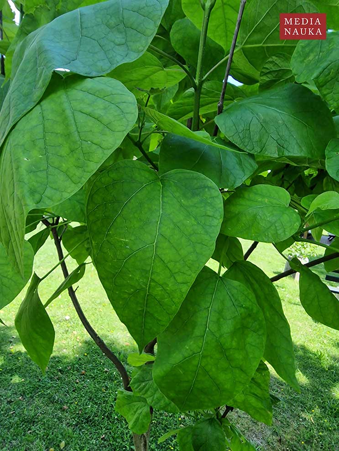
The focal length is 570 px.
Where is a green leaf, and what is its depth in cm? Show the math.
Pixel: (150, 240)
Opposite edges: (140, 350), (157, 173)
Span in pixels = sqrt((157 - 140)^2 + (350 - 173)^2) = 178 px
Actual span ≈ 22.0 cm
Distance = focal length * actual span / span in pixels = 570 * 22.0 / 178 = 70.4 cm
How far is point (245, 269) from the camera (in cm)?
89.3
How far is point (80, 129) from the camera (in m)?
0.658
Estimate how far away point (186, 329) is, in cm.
76.8
